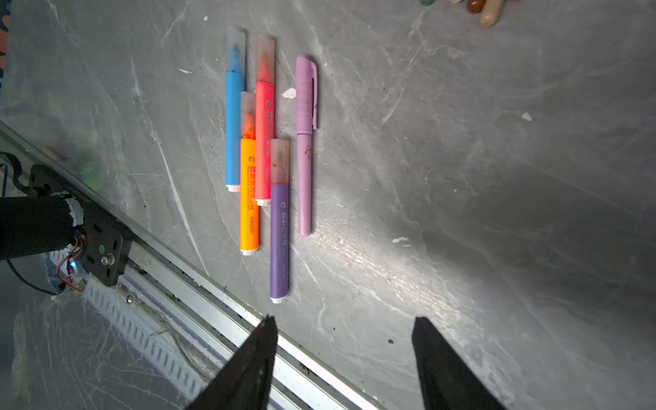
Prompt: The pink capped pen at (305, 149) left or right of gripper?
Response: left

Prompt: To reach the metal rail at (198, 283), does the pink capped pen at (305, 149) need to go left or right, judging by the image?
Response: left

Prompt: which way does the pink capped pen at (305, 149) move in the image to get to the metal rail at (198, 283), up or down?
Response: down

